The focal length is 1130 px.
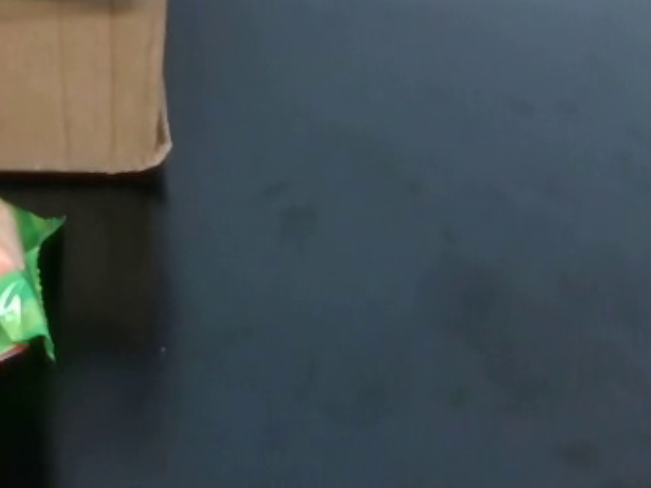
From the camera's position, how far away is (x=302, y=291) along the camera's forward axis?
1.388ft

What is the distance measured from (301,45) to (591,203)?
167 millimetres

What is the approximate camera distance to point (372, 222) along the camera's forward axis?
461mm

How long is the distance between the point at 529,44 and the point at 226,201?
21.5cm

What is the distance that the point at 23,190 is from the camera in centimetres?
46.0

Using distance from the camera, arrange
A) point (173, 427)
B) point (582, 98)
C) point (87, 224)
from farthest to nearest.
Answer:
1. point (582, 98)
2. point (87, 224)
3. point (173, 427)

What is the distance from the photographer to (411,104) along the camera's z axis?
537 millimetres

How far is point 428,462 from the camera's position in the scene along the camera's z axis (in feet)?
1.196

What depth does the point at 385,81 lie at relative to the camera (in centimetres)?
55.0

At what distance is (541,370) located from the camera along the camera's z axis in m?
0.405

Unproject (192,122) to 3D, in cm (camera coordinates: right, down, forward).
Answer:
(-5.9, -5.4, 50.3)

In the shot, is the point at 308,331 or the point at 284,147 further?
the point at 284,147

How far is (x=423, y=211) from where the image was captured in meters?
0.472

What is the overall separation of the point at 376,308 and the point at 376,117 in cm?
13.3

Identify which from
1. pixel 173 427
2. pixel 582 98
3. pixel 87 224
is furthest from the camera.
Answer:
pixel 582 98

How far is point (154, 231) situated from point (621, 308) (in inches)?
7.11

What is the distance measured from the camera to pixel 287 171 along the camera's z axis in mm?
482

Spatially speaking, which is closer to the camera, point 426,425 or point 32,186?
point 426,425

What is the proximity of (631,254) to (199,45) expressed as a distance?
0.227 meters

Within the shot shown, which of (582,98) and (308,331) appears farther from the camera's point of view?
(582,98)

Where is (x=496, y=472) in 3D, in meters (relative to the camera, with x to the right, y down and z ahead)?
(0.054, 0.073, 0.365)

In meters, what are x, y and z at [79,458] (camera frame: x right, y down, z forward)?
(-0.076, 0.067, 0.347)

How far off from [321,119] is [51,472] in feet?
0.761
